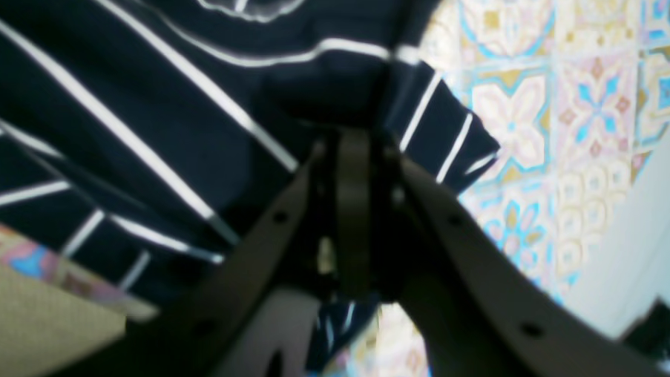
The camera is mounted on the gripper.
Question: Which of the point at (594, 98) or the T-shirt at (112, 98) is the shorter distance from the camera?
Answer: Pretty sure it's the T-shirt.

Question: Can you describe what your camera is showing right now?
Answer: A dark piece of fabric with white stripes lies crumpled across a surface with a colourful floral tile pattern. My blurry black gripper reaches in from the bottom, in front of the fabric. A plain pale area shows at the lower right, and a brownish patch is at the lower left.

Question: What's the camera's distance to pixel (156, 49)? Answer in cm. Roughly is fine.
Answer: The depth is 17 cm.

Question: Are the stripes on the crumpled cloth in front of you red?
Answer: No, the stripes on the cloth are white.

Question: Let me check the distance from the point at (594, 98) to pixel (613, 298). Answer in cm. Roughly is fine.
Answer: Around 19 cm.

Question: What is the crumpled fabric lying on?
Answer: A surface with a floral tile pattern

